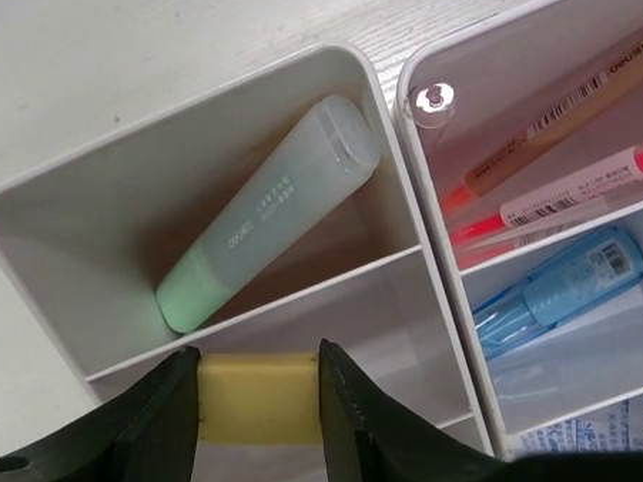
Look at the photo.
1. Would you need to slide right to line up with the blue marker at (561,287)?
yes
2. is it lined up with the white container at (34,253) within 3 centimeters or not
no
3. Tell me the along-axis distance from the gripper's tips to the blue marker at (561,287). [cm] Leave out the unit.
6.1
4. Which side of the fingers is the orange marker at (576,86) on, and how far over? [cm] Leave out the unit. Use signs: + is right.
+9.6
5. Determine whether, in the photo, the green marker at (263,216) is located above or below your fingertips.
above
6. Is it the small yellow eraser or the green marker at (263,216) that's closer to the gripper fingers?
small yellow eraser
